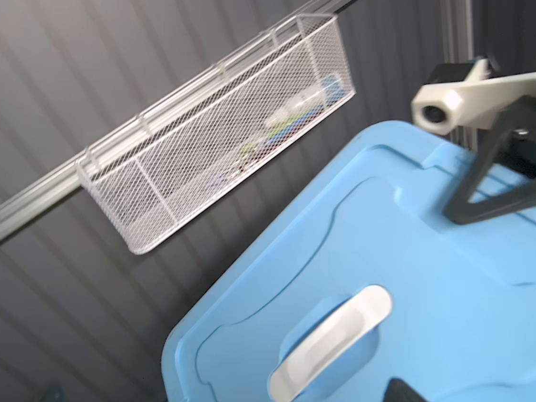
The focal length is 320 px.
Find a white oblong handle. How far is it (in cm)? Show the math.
Pixel: (365, 309)
Edge pixels: (270, 394), (386, 290)
Size in the image = √((386 − 270)² + (394 − 290)²) = 156 px
Real size ≈ 11.6 cm
Depth = focal length × real size / size in the image = 320 × 11.6 / 156 = 23.8 cm
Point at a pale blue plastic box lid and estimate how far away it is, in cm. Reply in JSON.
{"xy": [527, 329], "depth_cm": 17.0}
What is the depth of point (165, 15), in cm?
45.2
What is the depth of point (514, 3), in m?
0.595
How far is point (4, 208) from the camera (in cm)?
42.8
